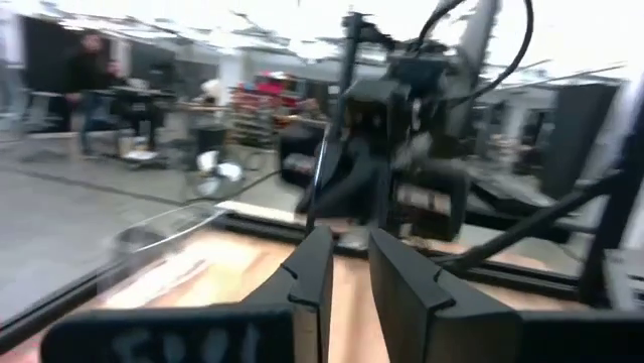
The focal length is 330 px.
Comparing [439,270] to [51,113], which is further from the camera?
[51,113]

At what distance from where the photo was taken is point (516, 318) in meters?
0.038

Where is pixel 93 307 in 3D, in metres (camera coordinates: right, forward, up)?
(-0.276, 0.383, -0.145)

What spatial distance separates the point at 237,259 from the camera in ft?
1.788

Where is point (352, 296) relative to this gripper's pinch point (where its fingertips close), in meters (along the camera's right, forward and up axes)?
(0.031, 0.374, -0.147)

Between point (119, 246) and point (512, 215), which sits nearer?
point (119, 246)

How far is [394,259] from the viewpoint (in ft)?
0.265

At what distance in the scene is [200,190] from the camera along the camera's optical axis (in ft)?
10.013

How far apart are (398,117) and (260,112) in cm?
423.7

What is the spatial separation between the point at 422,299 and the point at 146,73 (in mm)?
4561

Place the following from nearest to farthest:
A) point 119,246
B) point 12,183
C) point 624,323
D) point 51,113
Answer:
1. point 624,323
2. point 119,246
3. point 12,183
4. point 51,113

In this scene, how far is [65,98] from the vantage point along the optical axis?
3.755 meters

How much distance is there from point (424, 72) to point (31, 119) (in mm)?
4856

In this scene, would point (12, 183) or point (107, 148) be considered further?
point (107, 148)

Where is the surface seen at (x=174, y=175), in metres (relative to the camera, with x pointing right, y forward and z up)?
(-1.770, 3.818, 0.102)

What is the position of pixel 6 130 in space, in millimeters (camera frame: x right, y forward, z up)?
(-3632, 3678, 615)

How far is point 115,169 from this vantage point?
3.743 metres

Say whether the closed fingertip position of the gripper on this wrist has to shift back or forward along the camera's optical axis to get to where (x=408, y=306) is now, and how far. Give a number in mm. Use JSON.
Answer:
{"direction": "back", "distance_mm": 39}

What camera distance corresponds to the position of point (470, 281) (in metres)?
0.588

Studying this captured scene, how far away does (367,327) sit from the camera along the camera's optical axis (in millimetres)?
420

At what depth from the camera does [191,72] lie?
430.9 cm

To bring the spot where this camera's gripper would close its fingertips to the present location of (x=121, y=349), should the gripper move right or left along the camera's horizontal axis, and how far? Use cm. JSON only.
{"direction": "left", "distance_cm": 3.3}

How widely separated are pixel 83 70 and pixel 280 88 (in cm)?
229.6

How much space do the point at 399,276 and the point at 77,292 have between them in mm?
447

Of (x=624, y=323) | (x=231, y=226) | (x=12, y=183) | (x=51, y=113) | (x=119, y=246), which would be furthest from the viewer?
(x=51, y=113)

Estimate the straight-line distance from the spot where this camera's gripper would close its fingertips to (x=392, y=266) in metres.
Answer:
0.032

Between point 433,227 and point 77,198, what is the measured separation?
3462 mm
